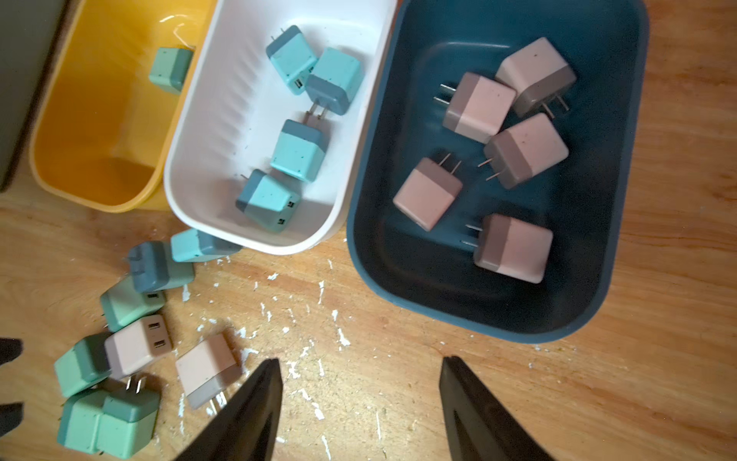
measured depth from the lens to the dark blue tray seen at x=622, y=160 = 0.16 m.
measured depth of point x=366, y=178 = 0.20 m.
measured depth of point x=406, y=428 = 0.22 m.
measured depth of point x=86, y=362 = 0.26 m.
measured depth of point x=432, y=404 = 0.22 m.
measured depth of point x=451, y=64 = 0.25 m.
